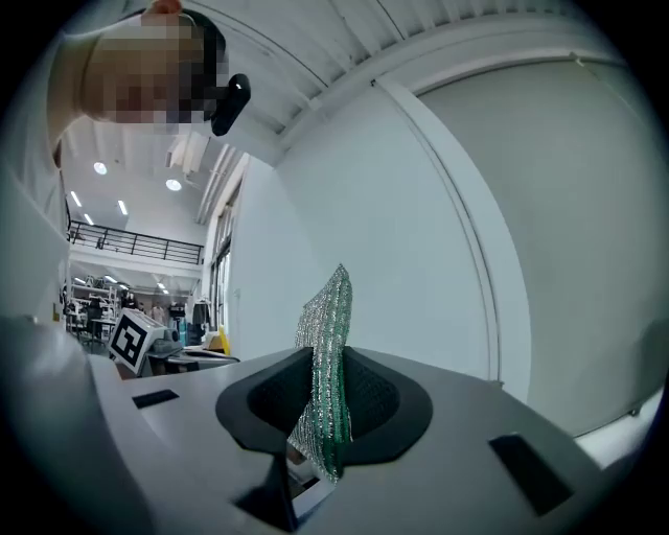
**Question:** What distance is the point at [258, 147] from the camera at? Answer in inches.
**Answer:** 43.5

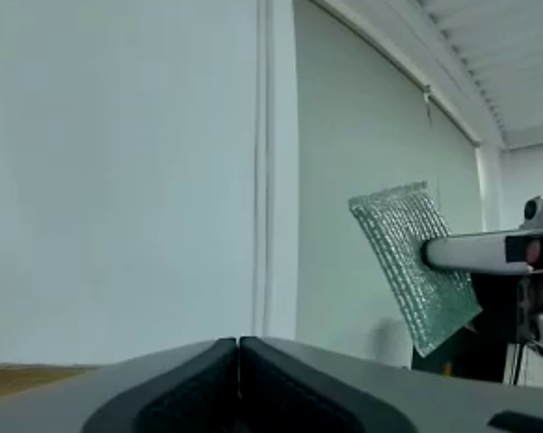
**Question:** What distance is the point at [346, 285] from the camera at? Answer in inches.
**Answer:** 47.5

